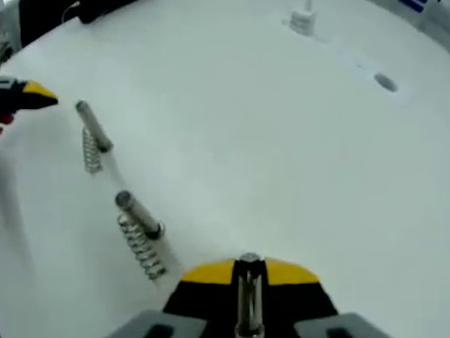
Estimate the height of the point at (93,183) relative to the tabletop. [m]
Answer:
0.00
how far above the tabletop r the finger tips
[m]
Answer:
0.03
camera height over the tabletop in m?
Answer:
0.16
